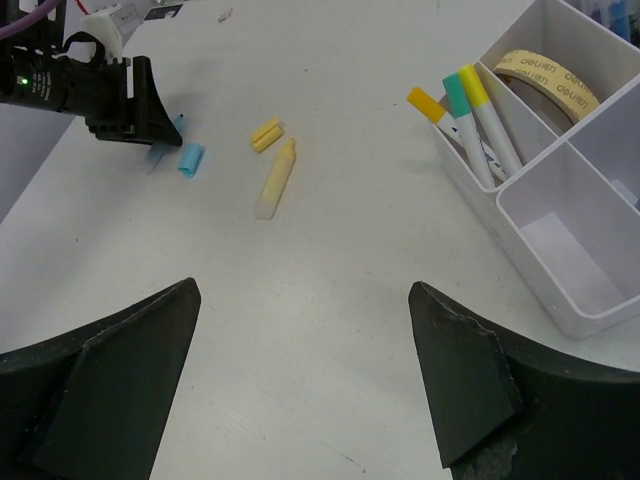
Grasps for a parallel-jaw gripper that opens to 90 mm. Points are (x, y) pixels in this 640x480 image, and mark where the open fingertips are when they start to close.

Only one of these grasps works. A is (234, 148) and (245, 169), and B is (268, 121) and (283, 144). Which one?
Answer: B

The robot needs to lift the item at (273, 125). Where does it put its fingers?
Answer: [[247, 153], [287, 119]]

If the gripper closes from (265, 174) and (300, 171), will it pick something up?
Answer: Yes

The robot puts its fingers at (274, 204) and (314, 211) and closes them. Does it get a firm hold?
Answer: No

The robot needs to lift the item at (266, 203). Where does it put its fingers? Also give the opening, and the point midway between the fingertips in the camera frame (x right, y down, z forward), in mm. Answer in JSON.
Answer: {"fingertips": [[261, 180], [297, 186]], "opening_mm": 54, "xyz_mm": [-46, -70, 440]}

